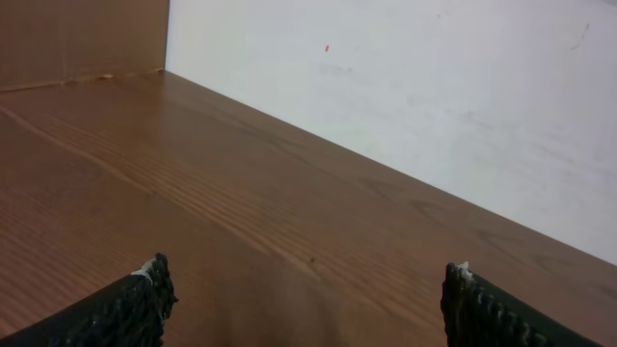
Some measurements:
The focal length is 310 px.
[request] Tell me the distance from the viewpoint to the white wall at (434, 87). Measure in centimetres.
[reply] around 54.2 cm
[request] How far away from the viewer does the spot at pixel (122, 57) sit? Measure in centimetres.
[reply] around 60.0 cm
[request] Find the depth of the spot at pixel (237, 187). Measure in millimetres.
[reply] around 418 mm
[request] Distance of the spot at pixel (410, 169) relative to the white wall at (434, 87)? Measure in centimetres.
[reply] around 15.8 cm
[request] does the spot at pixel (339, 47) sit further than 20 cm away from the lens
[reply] yes
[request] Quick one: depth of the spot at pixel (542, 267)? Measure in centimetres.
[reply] around 47.6 cm
